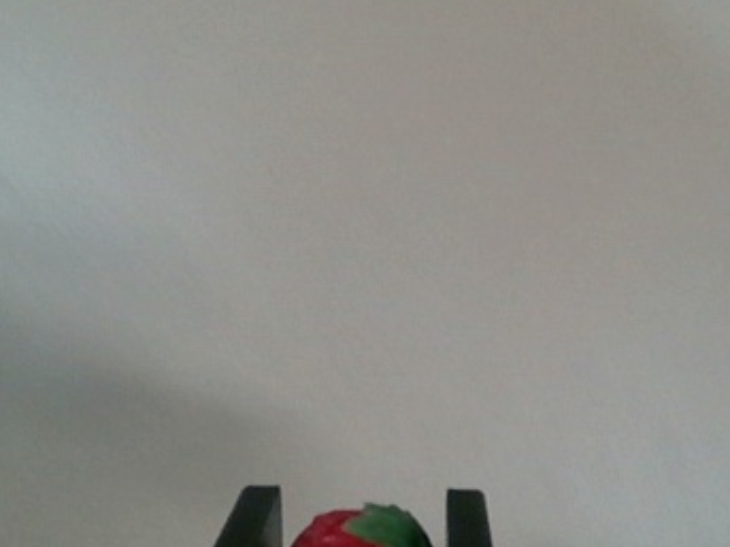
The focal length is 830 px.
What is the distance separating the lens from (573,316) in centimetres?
27.8

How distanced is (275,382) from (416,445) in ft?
0.17

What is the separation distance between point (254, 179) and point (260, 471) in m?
0.10

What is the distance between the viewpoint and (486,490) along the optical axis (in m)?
0.27

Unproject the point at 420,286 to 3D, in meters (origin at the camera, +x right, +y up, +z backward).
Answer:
(0.019, -0.004, -0.279)

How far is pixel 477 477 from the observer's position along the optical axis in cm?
27.0

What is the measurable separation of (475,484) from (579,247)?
87 mm

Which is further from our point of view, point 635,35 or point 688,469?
point 635,35

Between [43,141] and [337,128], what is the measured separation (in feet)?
0.33

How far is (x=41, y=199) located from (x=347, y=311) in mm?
109

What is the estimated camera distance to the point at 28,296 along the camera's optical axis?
275 millimetres

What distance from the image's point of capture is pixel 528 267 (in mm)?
281

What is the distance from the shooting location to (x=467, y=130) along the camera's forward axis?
0.29 m

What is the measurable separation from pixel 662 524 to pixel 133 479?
0.17m

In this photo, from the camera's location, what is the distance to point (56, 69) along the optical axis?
0.29m

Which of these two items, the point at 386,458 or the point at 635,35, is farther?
the point at 635,35

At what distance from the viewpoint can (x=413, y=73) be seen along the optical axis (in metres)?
0.29

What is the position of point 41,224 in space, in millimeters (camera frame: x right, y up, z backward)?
(-107, 16, -279)

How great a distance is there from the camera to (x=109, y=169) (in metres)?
0.28

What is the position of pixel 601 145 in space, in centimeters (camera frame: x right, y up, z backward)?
(8.4, 4.5, -28.7)
